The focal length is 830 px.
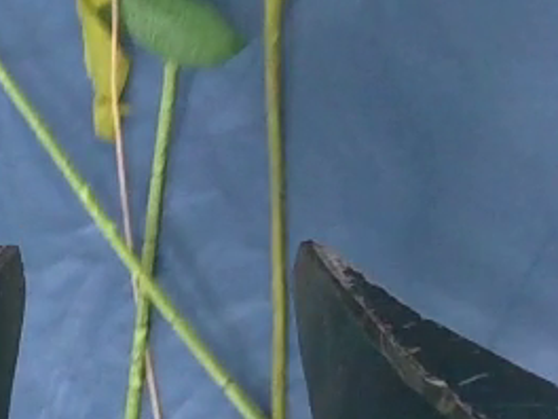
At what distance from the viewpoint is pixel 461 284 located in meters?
0.300

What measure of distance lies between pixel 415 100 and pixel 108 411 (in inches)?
6.55

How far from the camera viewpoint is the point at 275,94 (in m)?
0.323

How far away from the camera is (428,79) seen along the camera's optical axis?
314mm

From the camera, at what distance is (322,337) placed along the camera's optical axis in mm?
128

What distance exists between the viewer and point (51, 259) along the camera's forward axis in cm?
33.5

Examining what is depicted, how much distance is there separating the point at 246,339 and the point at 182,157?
76 mm

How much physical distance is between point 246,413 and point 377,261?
0.239 ft

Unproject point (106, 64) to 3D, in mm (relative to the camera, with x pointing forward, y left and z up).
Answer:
(336, 72, 60)

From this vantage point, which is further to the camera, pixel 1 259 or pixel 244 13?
pixel 244 13

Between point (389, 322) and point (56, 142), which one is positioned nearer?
point (389, 322)

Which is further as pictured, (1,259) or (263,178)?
(263,178)

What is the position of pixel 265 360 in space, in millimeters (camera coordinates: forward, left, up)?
(311, 6, -56)

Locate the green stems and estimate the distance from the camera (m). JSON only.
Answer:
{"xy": [161, 183], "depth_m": 0.329}

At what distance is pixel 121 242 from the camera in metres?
0.320

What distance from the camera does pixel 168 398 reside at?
0.316 m

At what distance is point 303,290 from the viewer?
14.4 cm

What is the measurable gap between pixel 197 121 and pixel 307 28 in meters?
0.057
